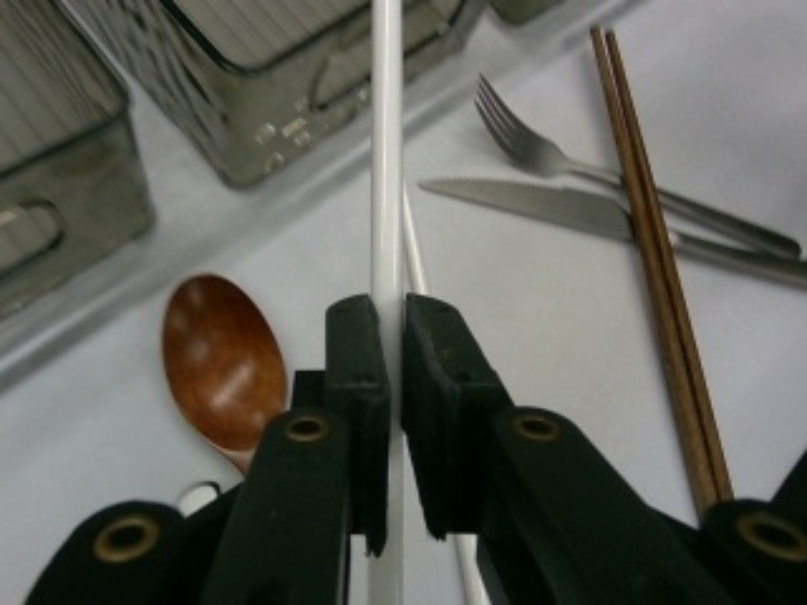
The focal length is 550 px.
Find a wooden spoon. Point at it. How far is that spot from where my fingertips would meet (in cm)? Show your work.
Where the fingertips would meet: at (389, 339), depth ~ 11.4 cm
Wooden spoon: at (223, 356), depth ~ 19.8 cm
Forward = object depth - fingertip depth = 19.8 - 11.4 = 8.4 cm
Right of the fingertips ~ -5.3 cm
Down from the fingertips ~ 1.2 cm
Straight-line distance = sqrt(forward**2 + right**2 + down**2) = sqrt(8.4**2 + (-5.3)**2 + 1.2**2) = 10.0 cm
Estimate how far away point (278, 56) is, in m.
0.165
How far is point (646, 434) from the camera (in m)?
0.235
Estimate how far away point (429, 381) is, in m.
0.078
